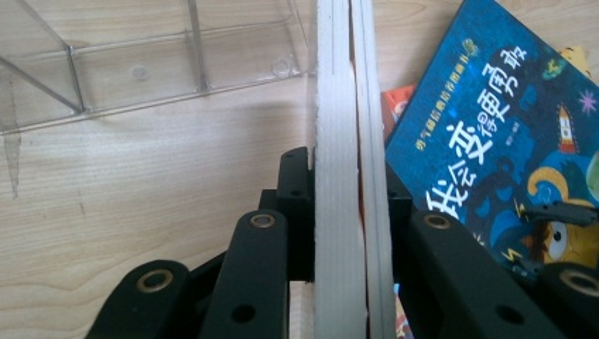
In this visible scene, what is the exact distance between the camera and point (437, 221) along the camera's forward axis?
3.00 inches

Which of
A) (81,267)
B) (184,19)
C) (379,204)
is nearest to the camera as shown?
(379,204)

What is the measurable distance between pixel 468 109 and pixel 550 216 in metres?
0.10

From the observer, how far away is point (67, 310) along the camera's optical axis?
194 millimetres

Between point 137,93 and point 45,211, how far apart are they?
96 mm

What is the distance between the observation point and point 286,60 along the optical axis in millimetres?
241

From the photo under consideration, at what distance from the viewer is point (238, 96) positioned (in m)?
0.23

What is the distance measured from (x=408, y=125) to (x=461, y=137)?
0.05m

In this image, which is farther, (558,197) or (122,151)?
(558,197)

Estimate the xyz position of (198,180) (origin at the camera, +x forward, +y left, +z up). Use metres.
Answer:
(0.218, 0.071, -0.008)

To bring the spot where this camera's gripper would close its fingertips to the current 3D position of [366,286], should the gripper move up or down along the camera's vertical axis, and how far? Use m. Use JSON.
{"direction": "down", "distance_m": 0.020}

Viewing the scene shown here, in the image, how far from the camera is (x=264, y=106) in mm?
234

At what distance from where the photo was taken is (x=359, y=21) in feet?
0.29

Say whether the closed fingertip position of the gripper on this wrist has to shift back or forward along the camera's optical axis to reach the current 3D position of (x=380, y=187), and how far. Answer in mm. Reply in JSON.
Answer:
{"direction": "back", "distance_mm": 36}

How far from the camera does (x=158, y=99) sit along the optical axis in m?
0.22

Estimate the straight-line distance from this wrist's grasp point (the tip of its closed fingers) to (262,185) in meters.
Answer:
0.12

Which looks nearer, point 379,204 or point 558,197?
point 379,204

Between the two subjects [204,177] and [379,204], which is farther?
[204,177]

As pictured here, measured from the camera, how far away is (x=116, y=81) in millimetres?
211

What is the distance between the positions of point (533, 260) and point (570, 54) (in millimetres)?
197

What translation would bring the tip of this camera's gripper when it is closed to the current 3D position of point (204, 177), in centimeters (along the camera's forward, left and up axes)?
(10.7, 7.8, 0.1)

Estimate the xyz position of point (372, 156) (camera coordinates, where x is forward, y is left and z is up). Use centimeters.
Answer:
(7.8, -1.9, 0.3)

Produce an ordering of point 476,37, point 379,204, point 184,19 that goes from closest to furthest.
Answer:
point 379,204, point 184,19, point 476,37

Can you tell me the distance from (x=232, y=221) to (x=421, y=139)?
6.04 inches

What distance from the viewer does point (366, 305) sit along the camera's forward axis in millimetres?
70

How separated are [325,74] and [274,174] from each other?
0.503 ft

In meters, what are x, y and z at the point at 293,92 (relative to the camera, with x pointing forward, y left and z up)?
(0.240, 0.004, 0.060)
